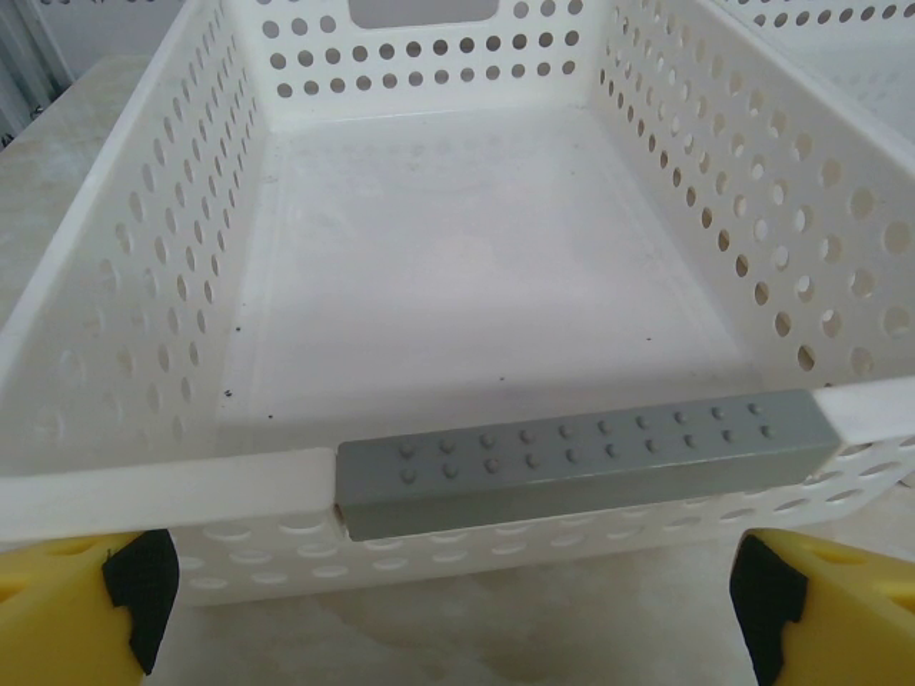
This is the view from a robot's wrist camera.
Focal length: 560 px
(1) How far left or right should I steer the arm to line up with the white basket at 621,207?
Solution: Probably 0.078 m to the right.
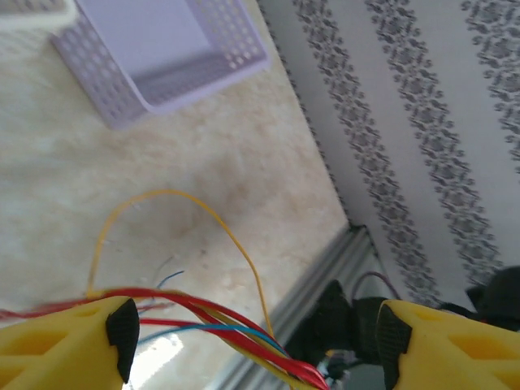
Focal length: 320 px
(2) How far left or right should I steer the arm to line up with the white basket at 29,22?
Solution: Probably 0.167 m to the left.
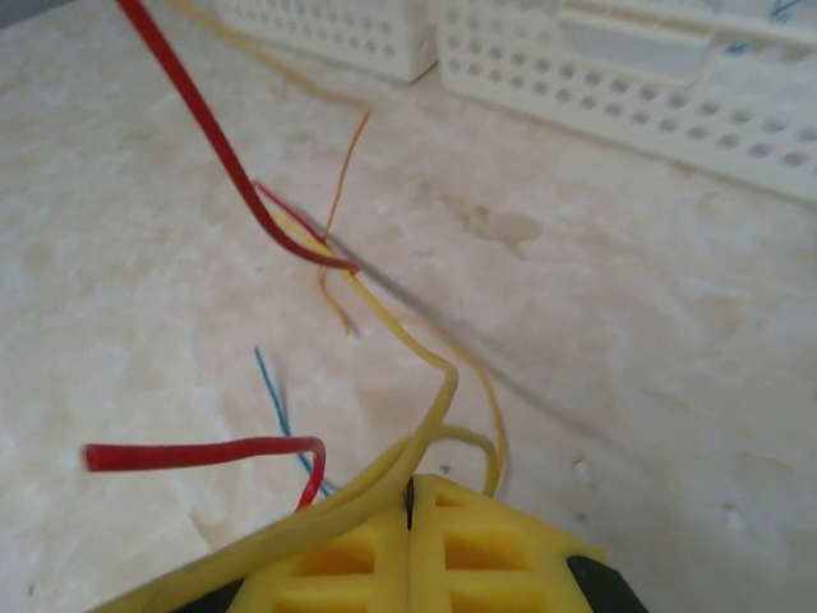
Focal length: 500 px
(3) How far left or right should I steer the arm to line up with the white basket at 705,90?
Solution: Probably 0.140 m to the right.
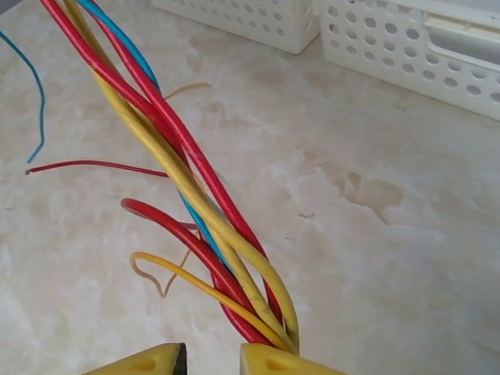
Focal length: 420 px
(4) How far left or right should I steer the arm to line up with the white basket at 463,41?
Solution: Probably 0.148 m to the right.
